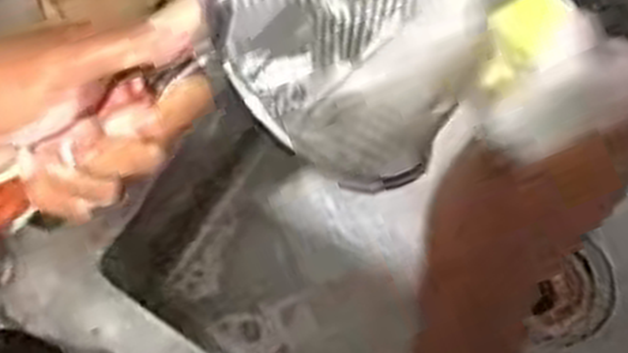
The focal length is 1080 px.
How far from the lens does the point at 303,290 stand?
98.5 centimetres

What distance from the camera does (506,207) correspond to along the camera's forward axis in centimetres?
46.0

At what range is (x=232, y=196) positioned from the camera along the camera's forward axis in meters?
0.96

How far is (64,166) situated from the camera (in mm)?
483

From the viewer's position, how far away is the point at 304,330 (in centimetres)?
98.5

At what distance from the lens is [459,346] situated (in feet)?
1.55

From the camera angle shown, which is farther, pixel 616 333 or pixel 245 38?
pixel 616 333

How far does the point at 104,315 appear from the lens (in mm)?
685

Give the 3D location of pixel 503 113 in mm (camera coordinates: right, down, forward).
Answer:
(78, -26, 446)

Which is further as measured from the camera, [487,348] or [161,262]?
[161,262]

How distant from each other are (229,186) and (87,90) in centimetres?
48.4

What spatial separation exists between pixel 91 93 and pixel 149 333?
249 millimetres

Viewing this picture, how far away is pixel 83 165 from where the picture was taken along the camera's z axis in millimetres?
480

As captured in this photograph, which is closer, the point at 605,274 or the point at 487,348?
the point at 487,348

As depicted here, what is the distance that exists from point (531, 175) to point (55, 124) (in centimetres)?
20.9

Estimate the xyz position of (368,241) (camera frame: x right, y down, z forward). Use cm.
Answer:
(5.0, 6.0, 99.6)

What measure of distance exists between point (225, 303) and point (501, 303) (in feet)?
1.72

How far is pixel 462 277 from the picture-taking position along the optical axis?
462mm

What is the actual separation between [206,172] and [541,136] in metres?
0.53

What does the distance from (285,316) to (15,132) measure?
53.1 cm

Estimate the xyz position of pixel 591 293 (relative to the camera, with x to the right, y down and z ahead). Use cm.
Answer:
(25.7, 10.8, 99.9)
